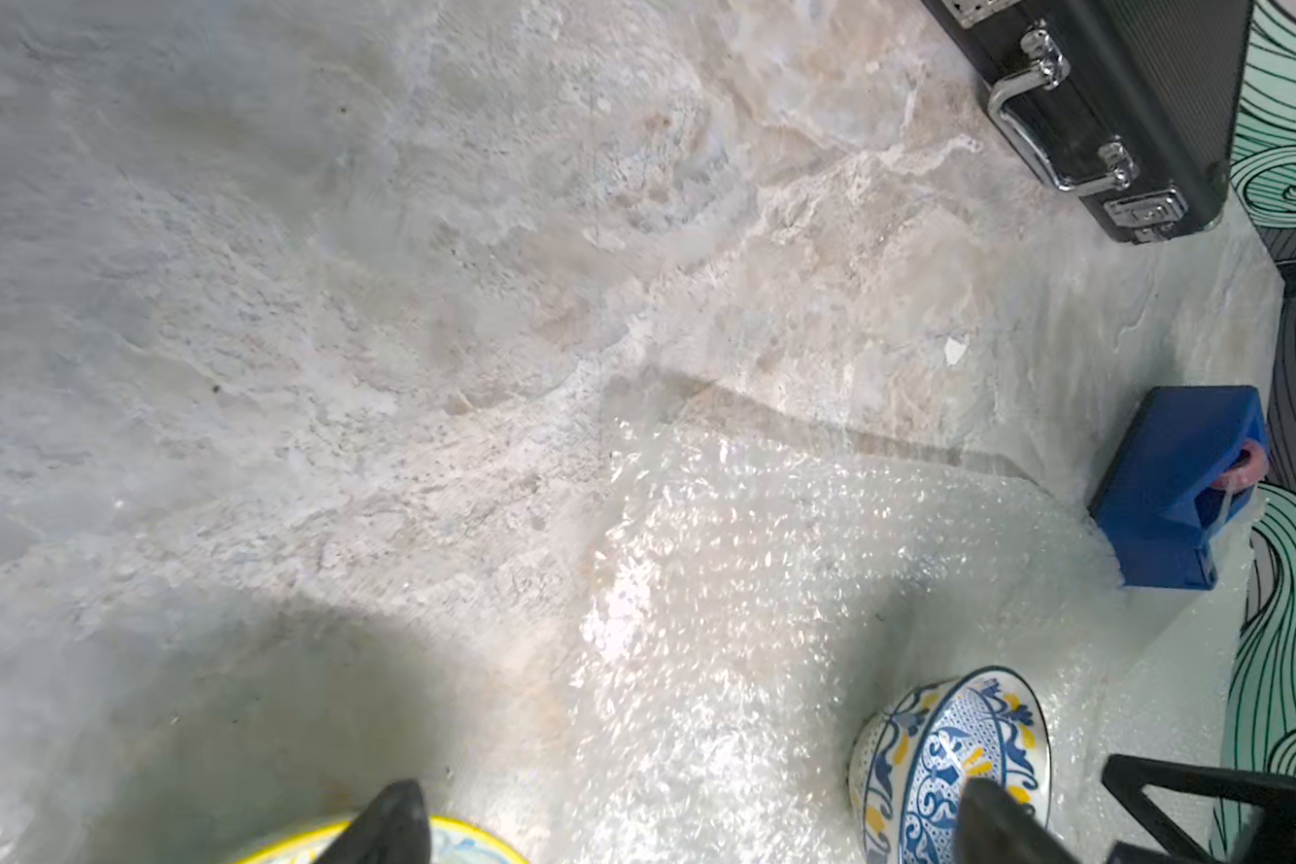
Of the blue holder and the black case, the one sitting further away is the blue holder.
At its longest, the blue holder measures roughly 158 millimeters.
